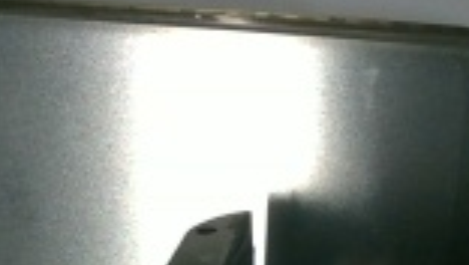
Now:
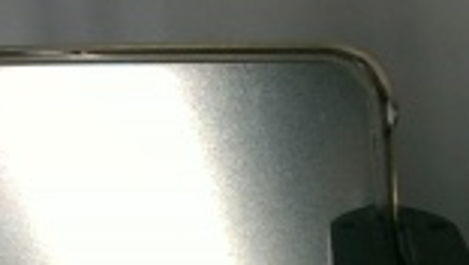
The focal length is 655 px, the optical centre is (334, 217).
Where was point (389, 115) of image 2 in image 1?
moved
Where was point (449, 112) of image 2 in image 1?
out of view
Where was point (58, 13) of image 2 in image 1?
out of view
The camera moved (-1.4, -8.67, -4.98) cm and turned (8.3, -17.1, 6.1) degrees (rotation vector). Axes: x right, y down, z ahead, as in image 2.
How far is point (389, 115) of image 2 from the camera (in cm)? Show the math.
Match in image 1: it moved, so can't triangulate
Estimated depth ≈ 9.5 cm
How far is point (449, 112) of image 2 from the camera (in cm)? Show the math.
Match in image 1: out of view, so can't triangulate
Estimated depth ≈ 15.6 cm
